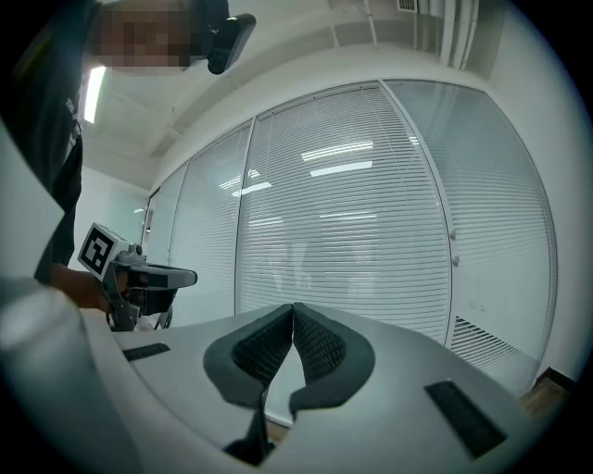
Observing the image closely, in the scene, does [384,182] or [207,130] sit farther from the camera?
[207,130]

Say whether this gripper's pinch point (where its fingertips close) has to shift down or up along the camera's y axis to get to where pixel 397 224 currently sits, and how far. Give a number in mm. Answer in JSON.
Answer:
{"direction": "up", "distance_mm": 95}

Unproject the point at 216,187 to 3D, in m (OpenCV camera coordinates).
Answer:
(-0.670, -0.399, 1.075)

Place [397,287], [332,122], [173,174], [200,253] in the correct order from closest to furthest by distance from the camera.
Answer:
[397,287] → [332,122] → [200,253] → [173,174]

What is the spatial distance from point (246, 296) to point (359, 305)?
620 mm

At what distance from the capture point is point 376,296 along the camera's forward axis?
0.515m

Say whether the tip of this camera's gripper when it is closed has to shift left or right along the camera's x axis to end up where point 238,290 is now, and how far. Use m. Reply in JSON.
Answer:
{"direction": "left", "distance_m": 0.338}

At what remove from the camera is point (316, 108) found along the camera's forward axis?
839mm

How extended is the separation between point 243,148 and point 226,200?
48.4cm

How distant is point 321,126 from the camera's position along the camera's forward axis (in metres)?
0.784

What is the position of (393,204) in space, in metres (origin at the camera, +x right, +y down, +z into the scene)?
(0.445, -0.136, 0.550)

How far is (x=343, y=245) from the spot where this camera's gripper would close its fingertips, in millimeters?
555

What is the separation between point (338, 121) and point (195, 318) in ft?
5.936

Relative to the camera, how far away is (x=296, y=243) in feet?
2.312

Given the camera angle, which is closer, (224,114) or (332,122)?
(332,122)

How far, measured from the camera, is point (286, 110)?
961 millimetres

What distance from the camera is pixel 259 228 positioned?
813mm

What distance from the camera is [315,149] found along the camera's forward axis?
766mm

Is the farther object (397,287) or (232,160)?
(232,160)

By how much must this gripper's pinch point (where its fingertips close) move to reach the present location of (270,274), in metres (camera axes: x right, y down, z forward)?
(-0.126, 0.165, 0.626)

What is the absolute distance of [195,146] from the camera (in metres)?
1.552

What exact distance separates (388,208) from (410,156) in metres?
0.327

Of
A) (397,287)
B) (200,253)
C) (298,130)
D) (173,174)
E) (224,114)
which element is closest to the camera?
(397,287)

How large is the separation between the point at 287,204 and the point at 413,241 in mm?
643

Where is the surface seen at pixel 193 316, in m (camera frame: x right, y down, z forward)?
(-0.862, 0.698, 0.934)

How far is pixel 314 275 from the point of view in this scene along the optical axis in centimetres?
63.9

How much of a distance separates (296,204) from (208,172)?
1062 millimetres
